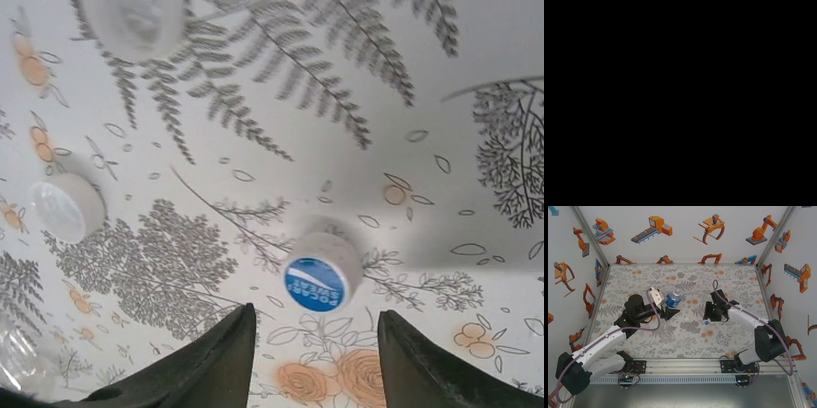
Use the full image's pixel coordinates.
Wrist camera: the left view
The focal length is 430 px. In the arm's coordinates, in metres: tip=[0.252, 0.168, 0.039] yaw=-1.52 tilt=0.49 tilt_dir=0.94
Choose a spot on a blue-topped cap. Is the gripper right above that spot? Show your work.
Blue-topped cap: at (321, 277)
Where the gripper would land: (331, 292)
Gap right in the picture: about -0.004 m
Gap up in the picture: about 0.006 m
Picture right, in the arm's axes = (cos(yaw), sin(yaw)) = (cos(-1.52), sin(-1.52)) = (0.051, -0.999)
Picture up, in the arm's axes = (-sin(yaw), cos(yaw)) = (0.999, 0.051)
Move = gap right * picture right + gap up * picture up = -0.004 * (0.051, -0.999) + 0.006 * (0.999, 0.051) = (0.006, 0.004) m
New position = tip + move = (0.252, 0.168) + (0.006, 0.004) = (0.258, 0.172) m
Length of the move = sqrt(0.006^2 + 0.004^2) = 0.007 m
Lined up (within 0.02 m)? 0.007 < 0.02, so yes
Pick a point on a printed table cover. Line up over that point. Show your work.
Printed table cover: at (538, 164)
Where the gripper would land: (331, 292)
Gap right in the picture: about 0.059 m
Gap up in the picture: about 0.053 m
Picture right, in the arm's axes = (cos(yaw), sin(yaw)) = (cos(-1.52), sin(-1.52)) = (0.051, -0.999)
Picture up, in the arm's axes = (-sin(yaw), cos(yaw)) = (0.999, 0.051)
Move = gap right * picture right + gap up * picture up = 0.059 * (0.051, -0.999) + 0.053 * (0.999, 0.051) = (0.056, -0.056) m
New position = tip + move = (0.252, 0.168) + (0.056, -0.056) = (0.308, 0.112) m
Length of the move = sqrt(0.056^2 + (-0.056)^2) = 0.079 m
Lined up before the move (within 0.02 m)? 0.079 >= 0.02, so no
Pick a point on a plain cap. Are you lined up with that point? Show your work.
Plain cap: at (64, 209)
Where the gripper would land: (331, 292)
Gap right in the picture: about -0.133 m
Gap up in the picture: about 0.010 m
Picture right, in the arm's axes = (cos(yaw), sin(yaw)) = (cos(-1.52), sin(-1.52)) = (0.051, -0.999)
Picture up, in the arm's axes = (-sin(yaw), cos(yaw)) = (0.999, 0.051)
Move = gap right * picture right + gap up * picture up = -0.133 * (0.051, -0.999) + 0.010 * (0.999, 0.051) = (0.003, 0.133) m
New position = tip + move = (0.252, 0.168) + (0.003, 0.133) = (0.255, 0.301) m
Length of the move = sqrt(0.003^2 + 0.133^2) = 0.133 m
Lined up (within 0.02 m)? 0.133 >= 0.02, so no
